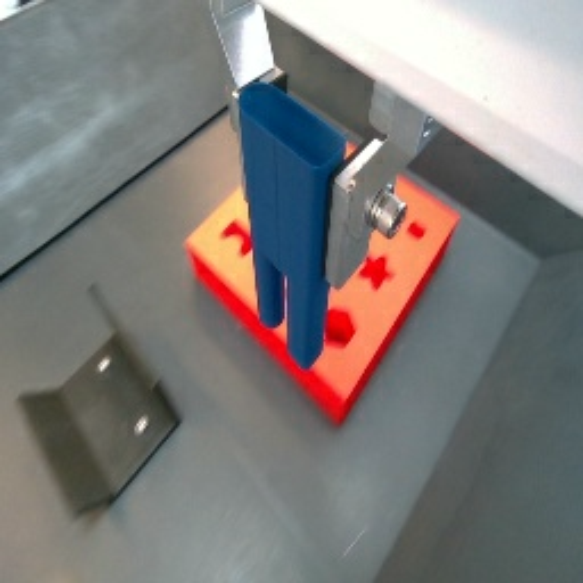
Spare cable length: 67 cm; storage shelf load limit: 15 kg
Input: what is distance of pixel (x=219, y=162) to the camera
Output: 55.2 cm
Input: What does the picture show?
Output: A robot gripper holds a blue two-pronged piece over a red block with shaped holes, with a dark bent bracket lying nearby on a grey surface.
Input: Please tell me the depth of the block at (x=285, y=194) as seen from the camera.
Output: 11.8 cm
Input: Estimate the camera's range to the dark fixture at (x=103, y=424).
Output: 36.4 cm
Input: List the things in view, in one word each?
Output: gripper, peg, block, bracket, bin
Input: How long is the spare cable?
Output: 67 cm
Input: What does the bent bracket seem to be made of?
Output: It seems to be made of metal.
